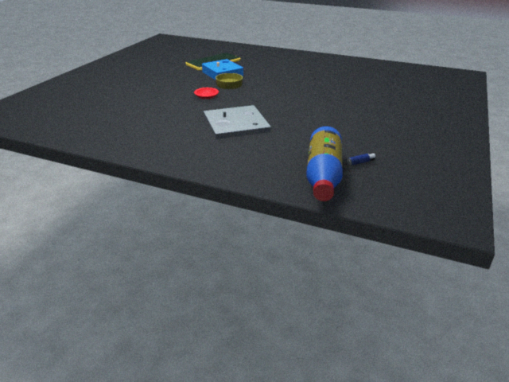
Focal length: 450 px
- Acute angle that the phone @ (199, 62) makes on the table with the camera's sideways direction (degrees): 40 deg
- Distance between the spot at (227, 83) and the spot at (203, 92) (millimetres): 63 millimetres
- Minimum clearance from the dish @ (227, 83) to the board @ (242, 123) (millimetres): 142 millimetres
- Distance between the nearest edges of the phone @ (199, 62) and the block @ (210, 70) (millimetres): 13 millimetres
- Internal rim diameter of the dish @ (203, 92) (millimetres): 47 millimetres
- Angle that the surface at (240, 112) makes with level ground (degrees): 1 deg
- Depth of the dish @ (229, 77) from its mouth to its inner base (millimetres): 14 millimetres
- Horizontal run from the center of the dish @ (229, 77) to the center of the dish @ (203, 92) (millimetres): 94 millimetres
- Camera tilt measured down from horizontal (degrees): 33 deg
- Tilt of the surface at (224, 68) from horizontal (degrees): 3 deg
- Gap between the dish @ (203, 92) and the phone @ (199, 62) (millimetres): 166 millimetres
